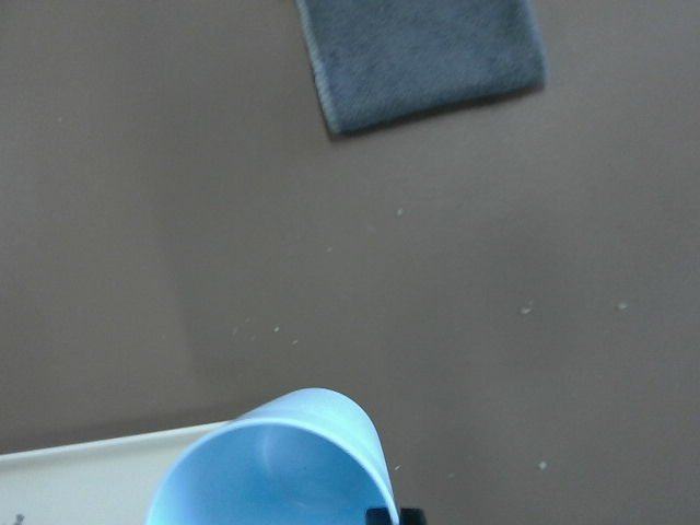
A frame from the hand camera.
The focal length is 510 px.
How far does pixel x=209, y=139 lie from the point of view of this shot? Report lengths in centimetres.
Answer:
30.7
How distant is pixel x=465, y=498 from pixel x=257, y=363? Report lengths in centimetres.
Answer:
13.0
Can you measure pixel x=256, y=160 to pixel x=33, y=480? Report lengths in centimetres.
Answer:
23.2
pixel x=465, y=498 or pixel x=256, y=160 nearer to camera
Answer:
pixel x=465, y=498
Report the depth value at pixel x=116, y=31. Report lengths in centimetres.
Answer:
32.9
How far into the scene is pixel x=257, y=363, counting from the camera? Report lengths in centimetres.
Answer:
28.4
